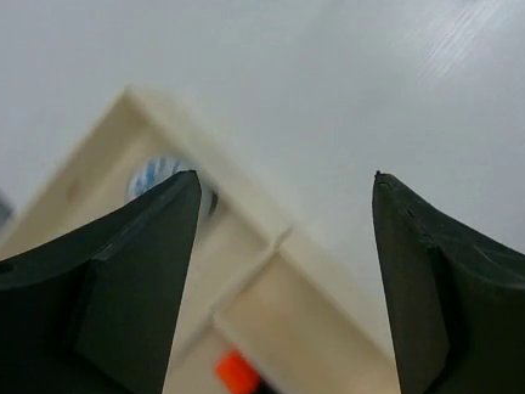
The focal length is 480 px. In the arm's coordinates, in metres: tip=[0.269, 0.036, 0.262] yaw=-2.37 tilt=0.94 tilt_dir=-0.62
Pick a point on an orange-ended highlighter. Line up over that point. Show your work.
Orange-ended highlighter: at (236, 373)
Spot straight below the gripper: (367, 163)
Gap right in the picture ~ -0.110 m
Gap up in the picture ~ -0.175 m
Picture right, in the arm's axes = (cos(yaw), sin(yaw)) = (cos(-2.37), sin(-2.37)) = (-0.717, -0.697)
Picture up, in the arm's axes = (-sin(yaw), cos(yaw)) = (0.697, -0.717)
Move = gap right * picture right + gap up * picture up = -0.110 * (-0.717, -0.697) + (-0.175) * (0.697, -0.717) = (-0.043, 0.202) m
Target = tip + move = (0.269, 0.036) + (-0.043, 0.202) = (0.226, 0.238) m
Length of the move = sqrt((-0.043)**2 + 0.202**2) = 0.207 m
Already lined up (within 0.02 m)? 0.207 >= 0.02, so no
